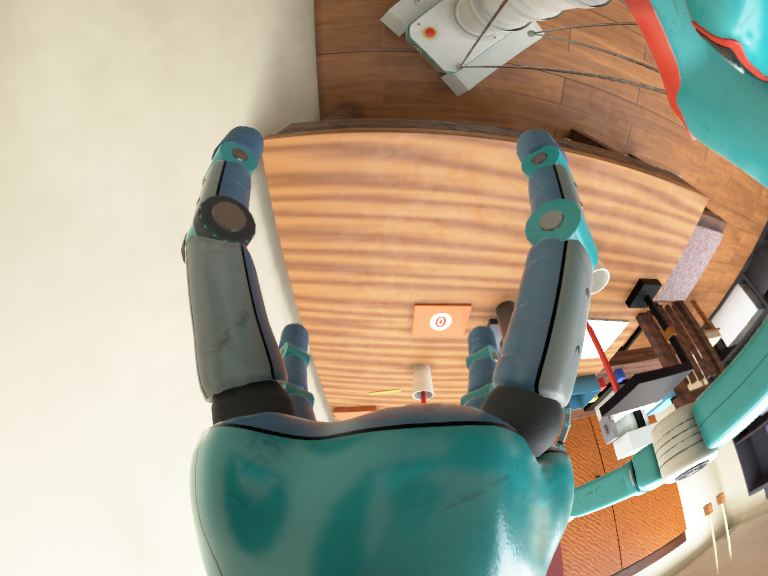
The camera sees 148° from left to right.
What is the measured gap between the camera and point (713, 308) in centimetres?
193.6

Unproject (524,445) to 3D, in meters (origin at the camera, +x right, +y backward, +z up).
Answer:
(0.020, -0.035, -0.022)

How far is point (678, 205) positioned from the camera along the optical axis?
0.531 m

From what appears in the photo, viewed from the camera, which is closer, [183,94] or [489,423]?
[489,423]

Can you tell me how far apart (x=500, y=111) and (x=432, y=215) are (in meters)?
0.888

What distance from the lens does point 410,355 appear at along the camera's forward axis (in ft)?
3.175

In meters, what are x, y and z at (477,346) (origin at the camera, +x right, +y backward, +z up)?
(0.048, -0.145, -0.030)

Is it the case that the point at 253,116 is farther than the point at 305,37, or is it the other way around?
the point at 305,37

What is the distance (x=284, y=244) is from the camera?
26.75 inches

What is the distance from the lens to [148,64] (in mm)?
218

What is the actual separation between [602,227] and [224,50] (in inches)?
36.88

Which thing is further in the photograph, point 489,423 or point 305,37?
point 305,37

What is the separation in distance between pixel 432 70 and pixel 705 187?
6.803 ft

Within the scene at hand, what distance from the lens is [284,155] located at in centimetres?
53.3

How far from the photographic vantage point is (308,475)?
31 millimetres

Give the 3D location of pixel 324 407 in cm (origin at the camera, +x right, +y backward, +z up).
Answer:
(-29.6, -138.5, -59.5)

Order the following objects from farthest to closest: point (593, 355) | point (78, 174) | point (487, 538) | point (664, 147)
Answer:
point (664, 147) → point (593, 355) → point (78, 174) → point (487, 538)

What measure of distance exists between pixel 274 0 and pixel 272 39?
0.427ft

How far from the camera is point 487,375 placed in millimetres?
124

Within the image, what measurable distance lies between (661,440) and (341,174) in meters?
0.710

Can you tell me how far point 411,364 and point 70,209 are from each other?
3.246 feet

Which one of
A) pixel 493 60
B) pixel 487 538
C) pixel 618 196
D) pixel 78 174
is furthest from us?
pixel 493 60

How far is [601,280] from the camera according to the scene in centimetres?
63.1
